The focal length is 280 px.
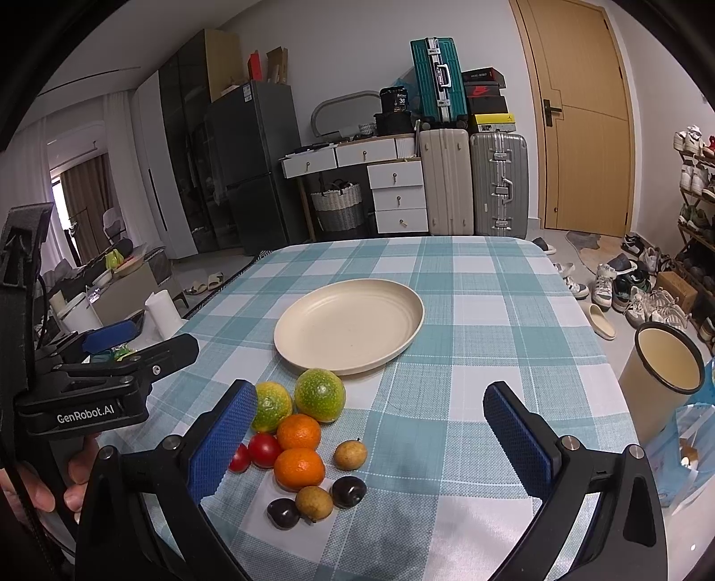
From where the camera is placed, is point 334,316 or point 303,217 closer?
point 334,316

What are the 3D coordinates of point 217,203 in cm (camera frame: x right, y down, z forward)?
(-157.3, -109.0, 236.0)

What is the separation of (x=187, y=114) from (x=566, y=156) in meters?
3.644

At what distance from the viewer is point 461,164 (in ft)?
5.017

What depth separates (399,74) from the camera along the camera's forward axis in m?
1.619

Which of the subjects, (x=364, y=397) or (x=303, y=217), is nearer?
(x=364, y=397)

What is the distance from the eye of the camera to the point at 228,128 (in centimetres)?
174.7

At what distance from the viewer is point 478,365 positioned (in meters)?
0.305

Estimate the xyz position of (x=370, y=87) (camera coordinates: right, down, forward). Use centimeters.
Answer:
(0.1, -185.0, 174.7)

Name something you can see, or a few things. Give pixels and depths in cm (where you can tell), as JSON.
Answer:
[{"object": "cream bin", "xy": [662, 362]}, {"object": "cream plate", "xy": [349, 326], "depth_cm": 40.5}]

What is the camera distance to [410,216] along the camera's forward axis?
186.8cm

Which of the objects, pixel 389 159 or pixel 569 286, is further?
pixel 389 159

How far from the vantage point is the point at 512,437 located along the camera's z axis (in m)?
0.080

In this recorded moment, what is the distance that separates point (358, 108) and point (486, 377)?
2.346 m

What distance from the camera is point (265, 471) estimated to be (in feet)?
0.729

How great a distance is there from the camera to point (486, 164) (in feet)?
4.809

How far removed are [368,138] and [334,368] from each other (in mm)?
1816

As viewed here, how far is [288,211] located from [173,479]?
7.656ft
